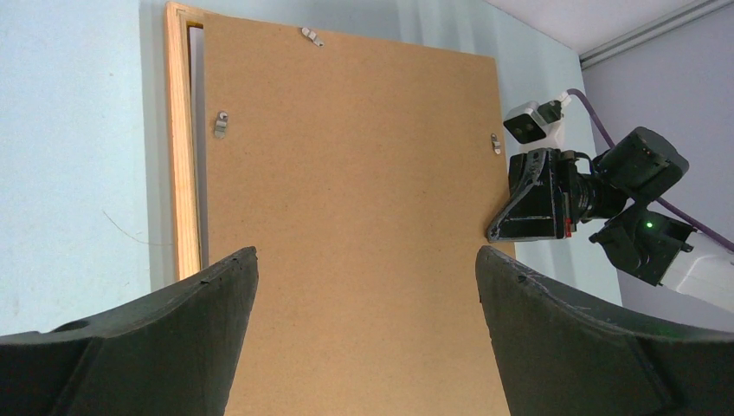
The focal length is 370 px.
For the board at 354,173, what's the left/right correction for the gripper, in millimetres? 12 mm left
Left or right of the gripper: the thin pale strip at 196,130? Left
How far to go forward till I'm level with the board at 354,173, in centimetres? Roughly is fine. 17 cm
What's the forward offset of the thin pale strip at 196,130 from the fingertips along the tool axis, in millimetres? 173 mm
